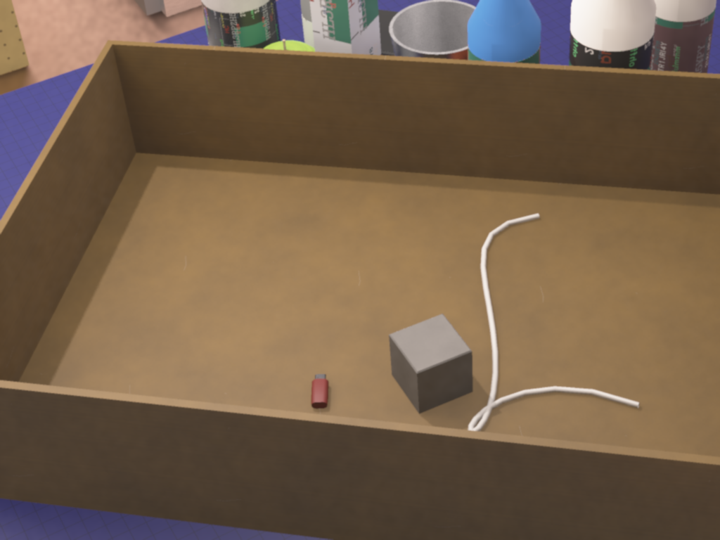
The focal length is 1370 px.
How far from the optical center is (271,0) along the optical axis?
1264mm

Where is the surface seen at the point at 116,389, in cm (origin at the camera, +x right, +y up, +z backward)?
(-18.4, -9.1, -103.4)

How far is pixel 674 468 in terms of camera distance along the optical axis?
80.6 cm

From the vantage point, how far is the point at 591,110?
1122mm

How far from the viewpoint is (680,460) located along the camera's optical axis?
800 mm

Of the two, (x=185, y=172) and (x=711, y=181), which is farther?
(x=185, y=172)

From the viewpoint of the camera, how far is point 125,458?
2.973 feet

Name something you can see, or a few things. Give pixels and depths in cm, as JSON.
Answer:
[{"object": "block", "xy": [431, 363], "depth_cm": 97.1}]

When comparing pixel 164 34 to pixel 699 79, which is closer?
pixel 699 79

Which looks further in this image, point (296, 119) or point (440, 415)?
point (296, 119)

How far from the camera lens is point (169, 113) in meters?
1.213

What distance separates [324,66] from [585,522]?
470mm

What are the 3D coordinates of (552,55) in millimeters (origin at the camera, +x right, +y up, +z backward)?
(187, 208, -1329)

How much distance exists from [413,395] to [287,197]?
10.65 inches

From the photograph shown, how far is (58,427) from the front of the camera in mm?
897

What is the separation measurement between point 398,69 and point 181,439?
40.1cm

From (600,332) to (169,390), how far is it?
0.330 metres

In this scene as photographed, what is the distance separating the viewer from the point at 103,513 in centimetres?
95.1
